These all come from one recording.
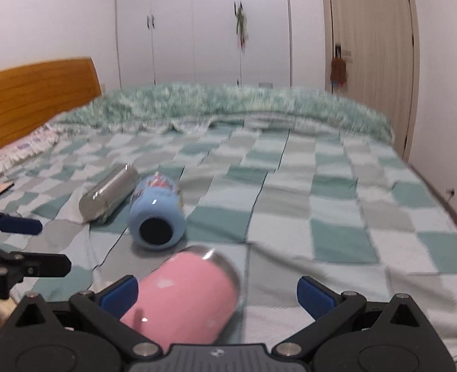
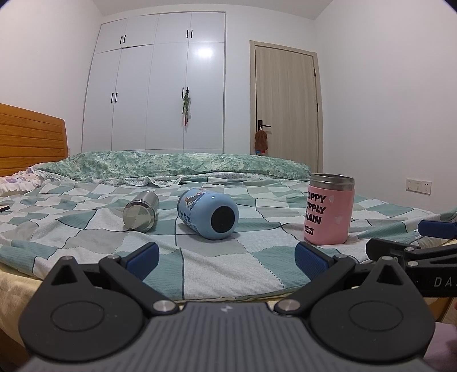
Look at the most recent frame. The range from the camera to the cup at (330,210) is 0.299 metres.
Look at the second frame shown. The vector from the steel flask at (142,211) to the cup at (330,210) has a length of 0.325 metres.
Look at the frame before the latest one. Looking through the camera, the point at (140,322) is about 0.134 metres away.
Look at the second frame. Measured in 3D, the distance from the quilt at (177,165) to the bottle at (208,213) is 0.876 metres.
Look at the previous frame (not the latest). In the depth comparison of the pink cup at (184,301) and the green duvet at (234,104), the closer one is the pink cup.
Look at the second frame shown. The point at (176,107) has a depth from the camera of 2.197 metres.
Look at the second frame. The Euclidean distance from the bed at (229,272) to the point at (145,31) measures 2.936 metres.
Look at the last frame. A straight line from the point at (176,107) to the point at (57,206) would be 1.934 metres long.
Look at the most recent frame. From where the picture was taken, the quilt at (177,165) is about 1.158 metres away.
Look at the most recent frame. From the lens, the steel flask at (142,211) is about 0.374 metres away.
